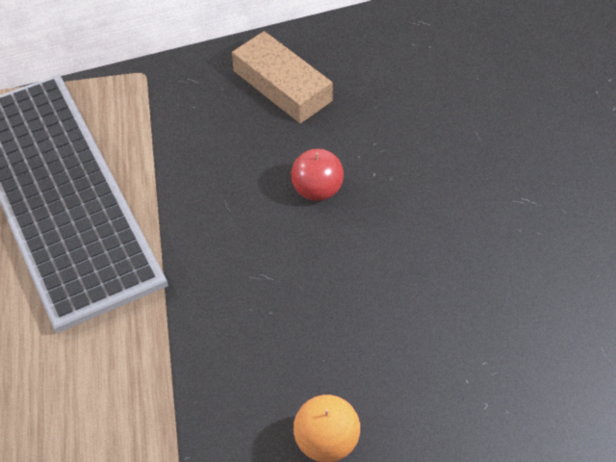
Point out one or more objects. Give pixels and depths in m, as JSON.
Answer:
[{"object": "keyboard", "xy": [68, 209], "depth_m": 1.171}]

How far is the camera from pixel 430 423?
1.025 metres

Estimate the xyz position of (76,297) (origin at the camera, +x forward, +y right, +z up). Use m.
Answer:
(1.097, -0.250, -0.072)

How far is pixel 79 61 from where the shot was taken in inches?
62.05

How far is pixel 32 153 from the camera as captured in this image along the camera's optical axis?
3.998ft

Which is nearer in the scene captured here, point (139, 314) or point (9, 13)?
point (139, 314)

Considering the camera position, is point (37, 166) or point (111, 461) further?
point (37, 166)

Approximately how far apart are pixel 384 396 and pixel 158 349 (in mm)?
243

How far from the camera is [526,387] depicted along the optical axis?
3.433 ft

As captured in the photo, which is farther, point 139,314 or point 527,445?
point 139,314

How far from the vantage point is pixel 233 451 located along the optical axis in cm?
101.0

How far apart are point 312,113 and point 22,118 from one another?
0.358m

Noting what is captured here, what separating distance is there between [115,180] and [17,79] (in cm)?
44.6

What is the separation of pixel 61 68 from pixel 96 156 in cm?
41.4

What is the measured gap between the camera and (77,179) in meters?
1.198

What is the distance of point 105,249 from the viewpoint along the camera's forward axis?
3.732 ft

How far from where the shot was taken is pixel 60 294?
3.611ft

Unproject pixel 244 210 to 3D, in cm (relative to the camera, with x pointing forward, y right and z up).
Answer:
(118.7, -7.4, 2.4)
